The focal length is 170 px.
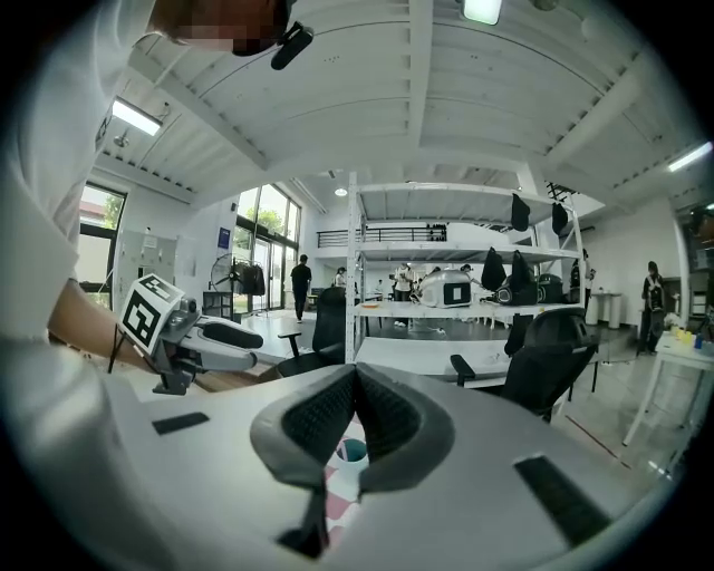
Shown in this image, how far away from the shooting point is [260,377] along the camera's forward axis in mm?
1556

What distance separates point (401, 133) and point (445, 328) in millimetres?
3519

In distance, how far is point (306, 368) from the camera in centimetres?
131.0

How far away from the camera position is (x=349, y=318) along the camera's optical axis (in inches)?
41.29

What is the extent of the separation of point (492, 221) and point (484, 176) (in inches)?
235.31

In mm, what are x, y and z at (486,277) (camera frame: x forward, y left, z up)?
(892, -807, 40)

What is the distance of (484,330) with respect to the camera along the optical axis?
9.497 ft

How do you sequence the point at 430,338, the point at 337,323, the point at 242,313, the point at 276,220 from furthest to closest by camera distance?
the point at 276,220 → the point at 242,313 → the point at 430,338 → the point at 337,323

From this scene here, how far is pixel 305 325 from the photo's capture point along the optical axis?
3648mm

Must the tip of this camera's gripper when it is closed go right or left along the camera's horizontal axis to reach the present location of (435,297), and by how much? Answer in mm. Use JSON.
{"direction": "right", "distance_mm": 526}

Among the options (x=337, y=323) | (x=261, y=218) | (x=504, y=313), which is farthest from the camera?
(x=261, y=218)

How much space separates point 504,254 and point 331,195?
6421mm

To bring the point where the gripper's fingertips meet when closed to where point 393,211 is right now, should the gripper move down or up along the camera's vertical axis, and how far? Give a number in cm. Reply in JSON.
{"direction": "up", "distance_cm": 69.1}

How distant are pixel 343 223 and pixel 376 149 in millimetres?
4635

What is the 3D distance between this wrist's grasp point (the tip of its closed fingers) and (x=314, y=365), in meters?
1.48

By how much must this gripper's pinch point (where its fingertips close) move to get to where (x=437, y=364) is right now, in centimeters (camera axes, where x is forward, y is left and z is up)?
(89.2, -54.8, -48.6)

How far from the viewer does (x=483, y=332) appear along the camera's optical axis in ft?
9.03

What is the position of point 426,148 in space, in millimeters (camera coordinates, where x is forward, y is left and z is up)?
(1444, -749, 1447)

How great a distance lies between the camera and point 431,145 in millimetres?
1435

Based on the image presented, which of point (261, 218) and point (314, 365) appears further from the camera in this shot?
point (261, 218)

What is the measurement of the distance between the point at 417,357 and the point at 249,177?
9.677 ft

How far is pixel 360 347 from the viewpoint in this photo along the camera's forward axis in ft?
4.44

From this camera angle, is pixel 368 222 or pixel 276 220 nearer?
pixel 368 222

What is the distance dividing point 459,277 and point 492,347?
0.79 meters

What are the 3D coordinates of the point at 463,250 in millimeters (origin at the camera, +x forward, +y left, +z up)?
(991, -703, 219)

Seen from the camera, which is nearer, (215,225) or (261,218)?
(215,225)

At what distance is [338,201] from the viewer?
6154 millimetres
